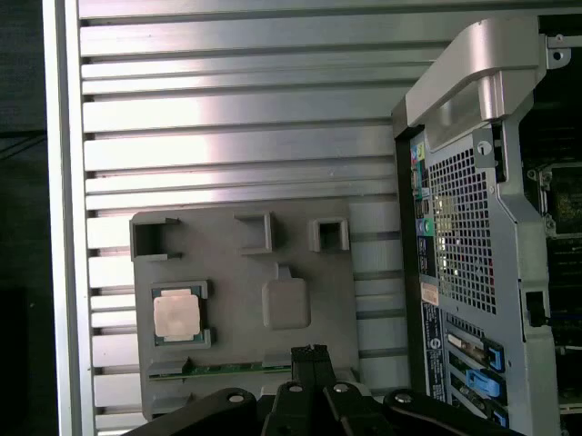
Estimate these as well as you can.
Q1. Could you tell me how far apart the single grey holder block at x=227, y=272 and point x=25, y=34 really are?
A1. 55.1in

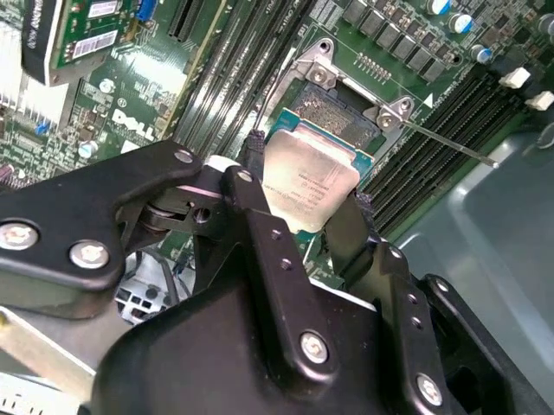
Q2. Could you tell me how far apart point x=233, y=274 and the cpu at x=305, y=177 really are?
A2. 3.0in

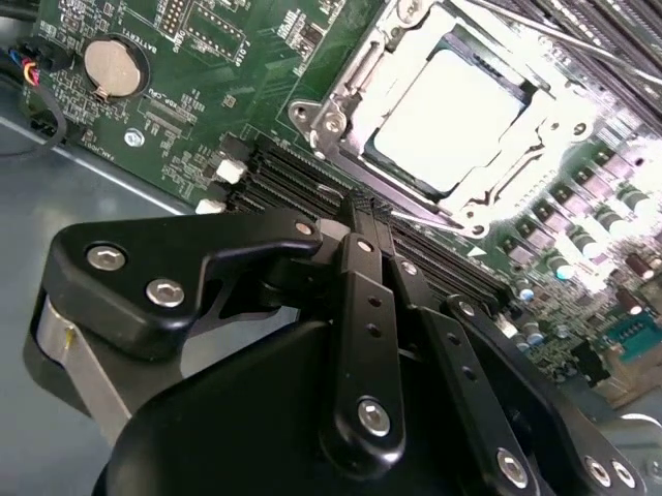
Q3. Could you tell me how far apart the cpu at x=450, y=118 and point x=281, y=350 really are?
A3. 4.5in

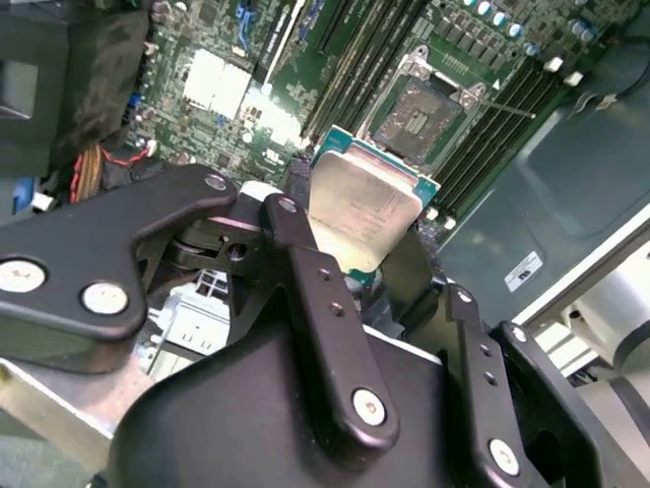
Q4. Could you tell me how far apart point x=29, y=246 and the cpu at x=361, y=208 really are?
A4. 4.1in

